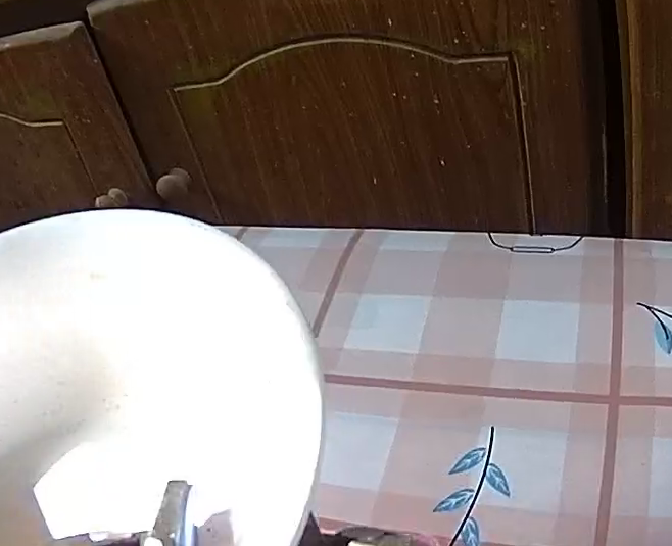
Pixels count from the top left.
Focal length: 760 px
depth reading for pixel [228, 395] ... 159 millimetres
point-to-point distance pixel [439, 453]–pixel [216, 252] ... 163 millimetres
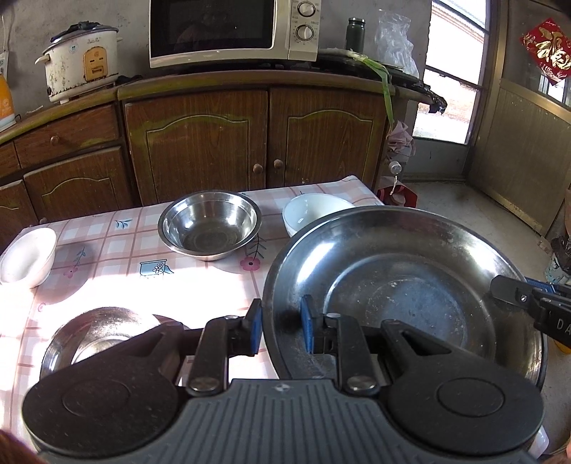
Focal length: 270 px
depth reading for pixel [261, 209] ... 534 millimetres
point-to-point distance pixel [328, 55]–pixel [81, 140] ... 826 millimetres
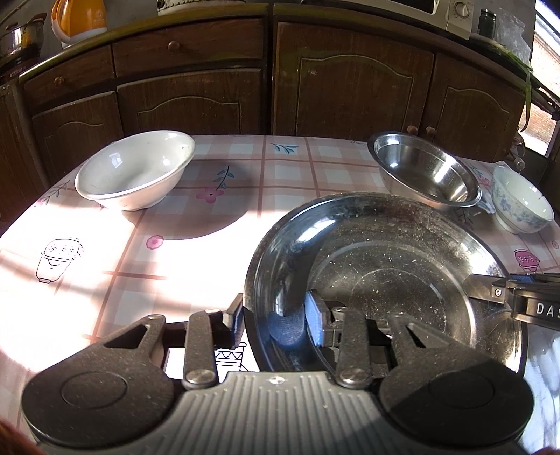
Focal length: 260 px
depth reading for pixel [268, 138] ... 412 millimetres
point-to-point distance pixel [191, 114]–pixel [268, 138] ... 281 millimetres
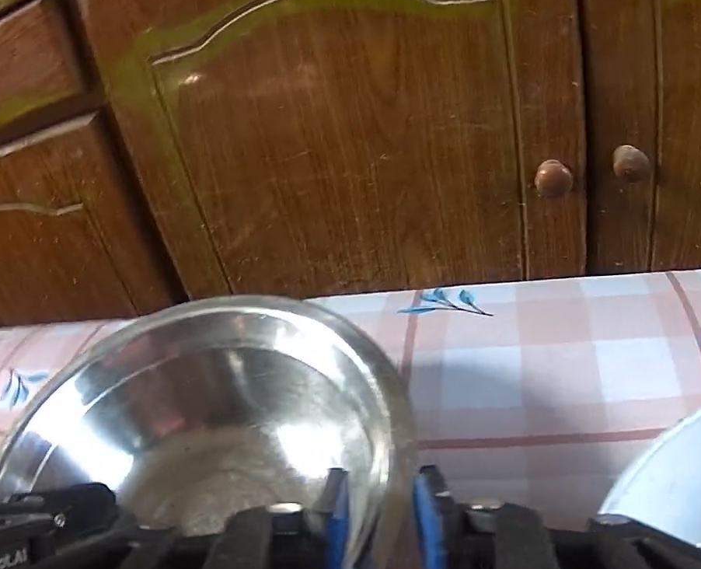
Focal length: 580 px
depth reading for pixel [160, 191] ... 494 millimetres
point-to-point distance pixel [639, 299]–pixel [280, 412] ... 179 millimetres
